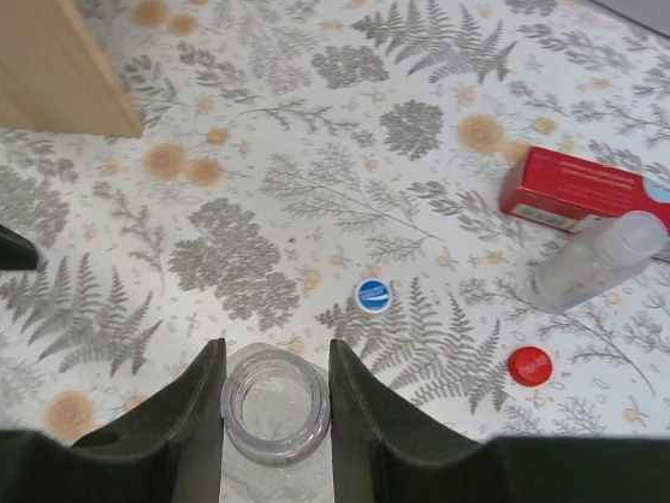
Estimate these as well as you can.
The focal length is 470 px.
If you cut the picture in two and binned the half without the bottle @ (612, 250), which half, right or left, did you bin? left
If the bottle @ (612, 250) were slid sideways to the farther side edge of the photo, which edge would it reach, left or right? left
